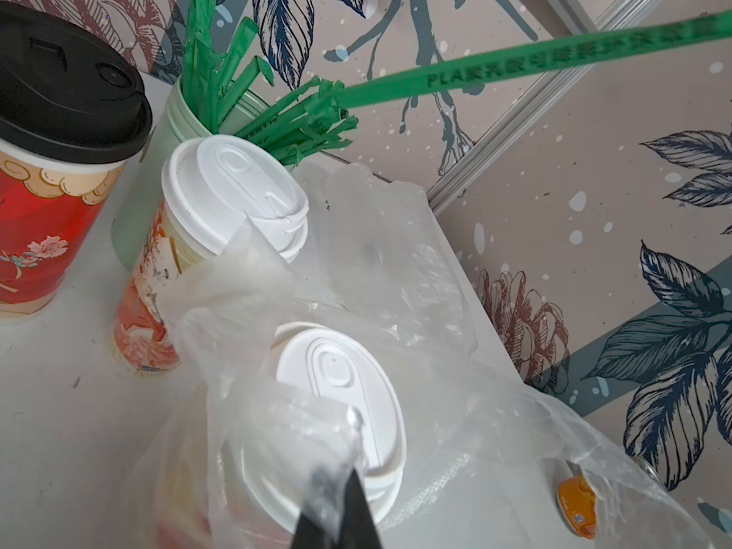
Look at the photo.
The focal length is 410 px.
* **jaw tip to the cup at (50,108) distance:** 181 mm
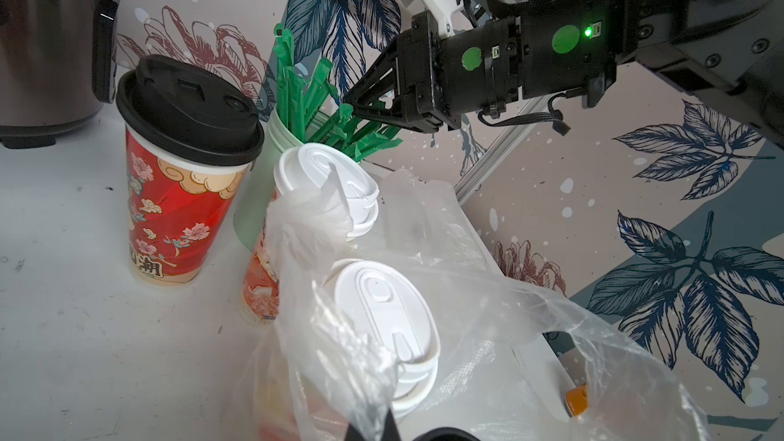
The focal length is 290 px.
* **jaw tip to the cup at (194,130) distance:** 176 mm
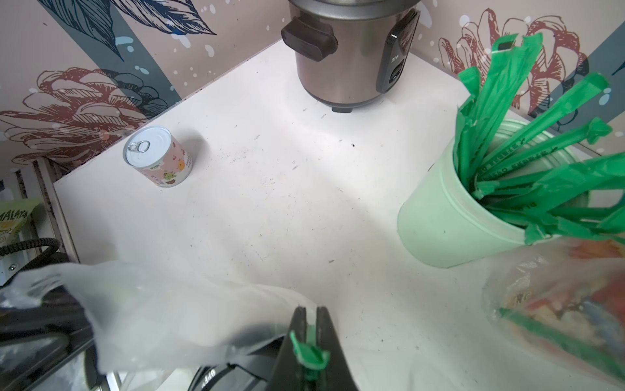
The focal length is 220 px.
* **jaw tip to the black lid at (359,14) distance:** 302 mm
